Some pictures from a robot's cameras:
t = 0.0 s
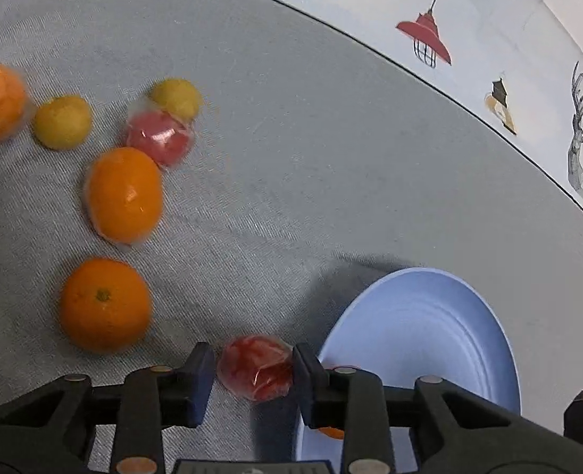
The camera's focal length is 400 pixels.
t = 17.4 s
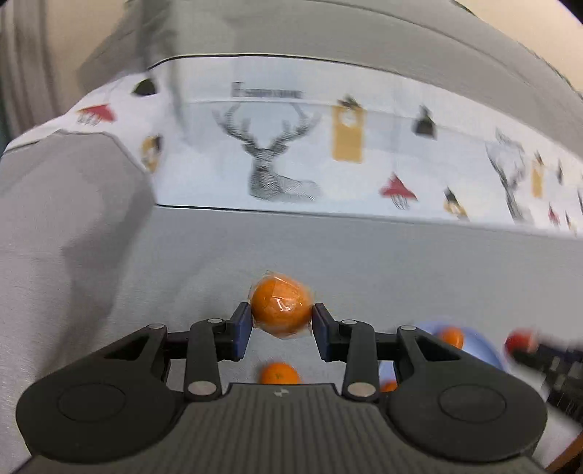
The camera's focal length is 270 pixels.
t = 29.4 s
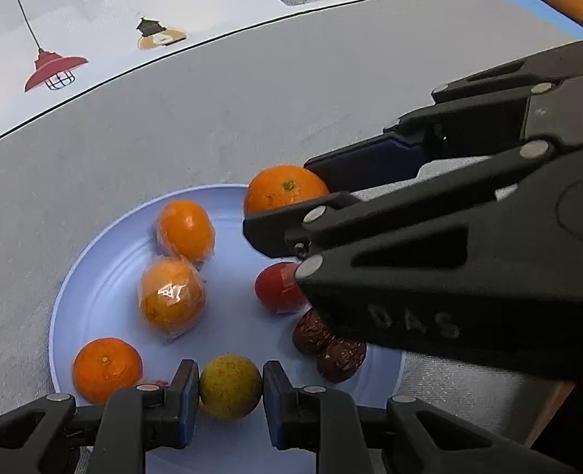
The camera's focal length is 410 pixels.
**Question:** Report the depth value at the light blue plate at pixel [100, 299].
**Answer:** 229 mm

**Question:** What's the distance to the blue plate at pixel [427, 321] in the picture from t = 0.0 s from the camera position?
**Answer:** 242 mm

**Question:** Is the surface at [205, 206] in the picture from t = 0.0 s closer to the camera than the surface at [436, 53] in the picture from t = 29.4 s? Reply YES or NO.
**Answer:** YES

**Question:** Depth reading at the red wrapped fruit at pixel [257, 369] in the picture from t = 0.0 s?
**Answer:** 142 mm

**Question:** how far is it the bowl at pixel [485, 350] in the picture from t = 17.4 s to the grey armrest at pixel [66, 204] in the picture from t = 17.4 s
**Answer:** 516 mm

